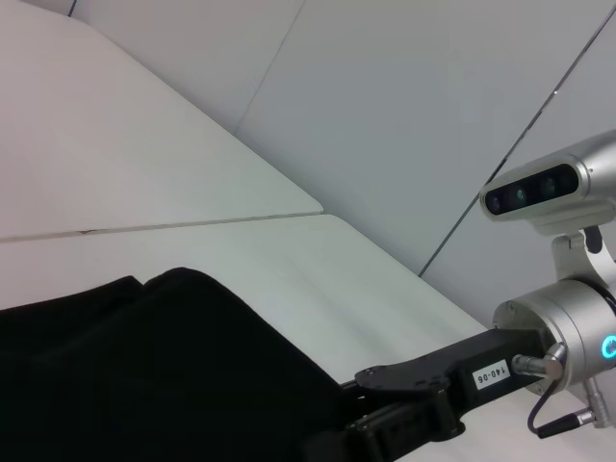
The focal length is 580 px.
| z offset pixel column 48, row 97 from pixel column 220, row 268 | 12 centimeters. |
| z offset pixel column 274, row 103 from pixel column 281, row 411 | 57 centimeters. |
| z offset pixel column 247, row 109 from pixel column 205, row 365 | 59 centimeters. |
